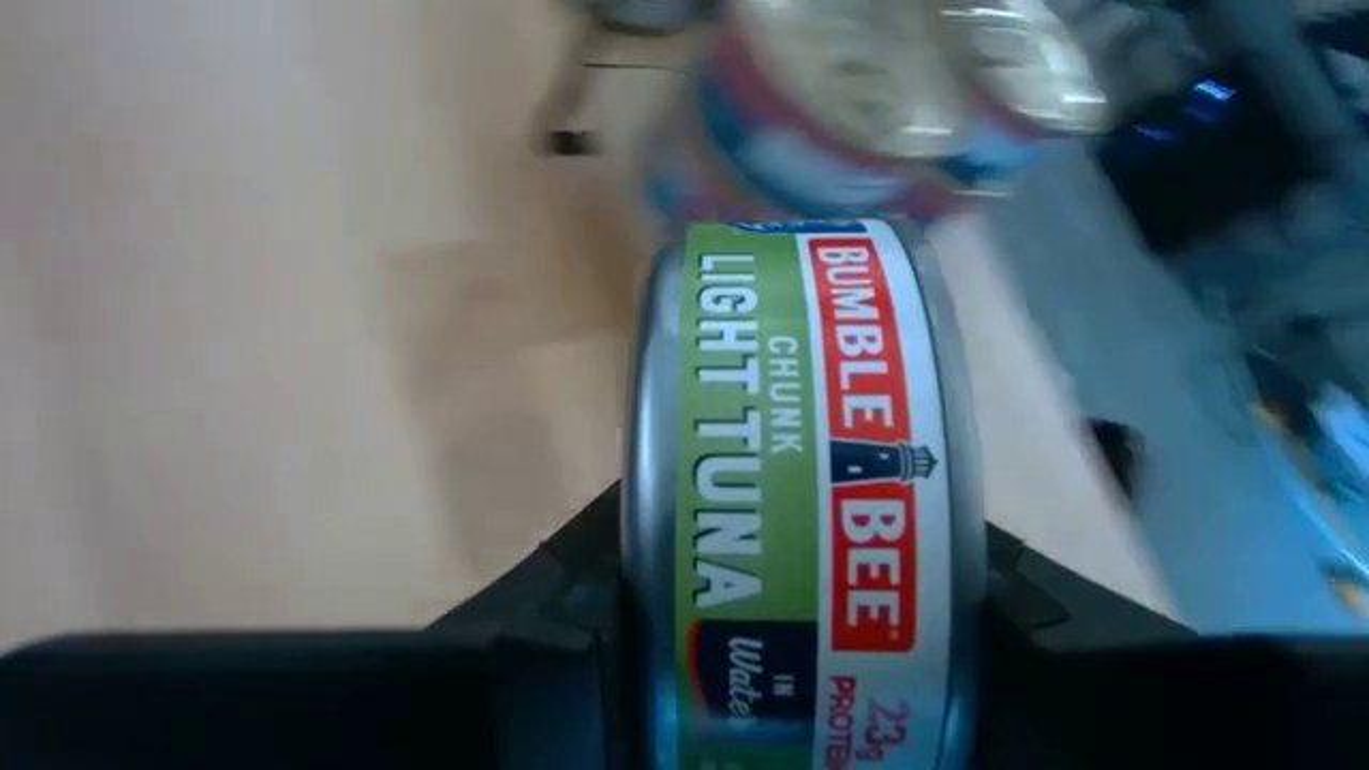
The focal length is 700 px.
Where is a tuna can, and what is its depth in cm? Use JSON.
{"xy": [803, 471], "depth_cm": 7.3}
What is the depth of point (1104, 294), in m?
2.185
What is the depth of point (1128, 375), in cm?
207.0
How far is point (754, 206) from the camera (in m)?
0.229
